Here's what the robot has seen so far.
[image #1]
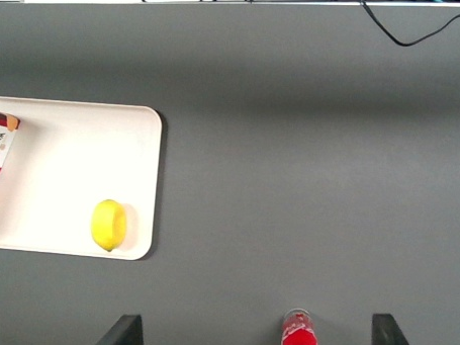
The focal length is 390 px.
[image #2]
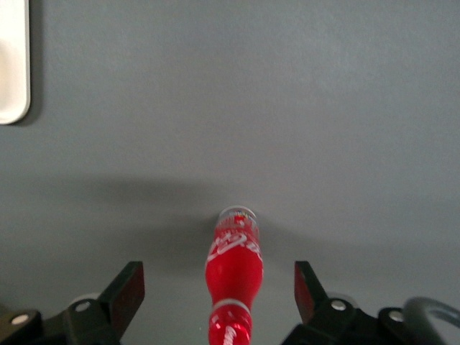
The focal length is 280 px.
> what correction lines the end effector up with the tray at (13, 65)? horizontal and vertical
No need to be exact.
You'd go 235 mm to the left and 153 mm up.
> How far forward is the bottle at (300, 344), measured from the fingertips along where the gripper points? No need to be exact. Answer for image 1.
335 mm from the fingertips.
